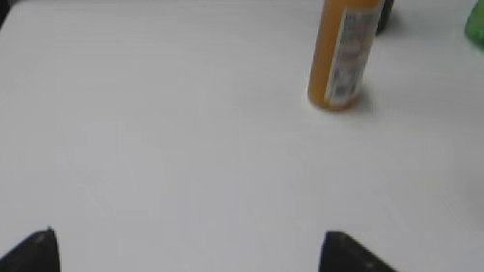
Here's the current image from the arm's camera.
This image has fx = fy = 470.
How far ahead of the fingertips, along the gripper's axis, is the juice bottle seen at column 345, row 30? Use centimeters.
about 36.5cm
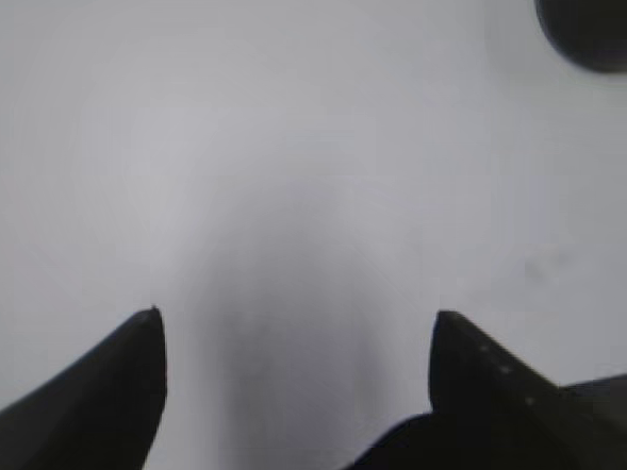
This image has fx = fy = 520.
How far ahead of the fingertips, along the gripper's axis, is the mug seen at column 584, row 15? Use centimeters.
about 21.5cm
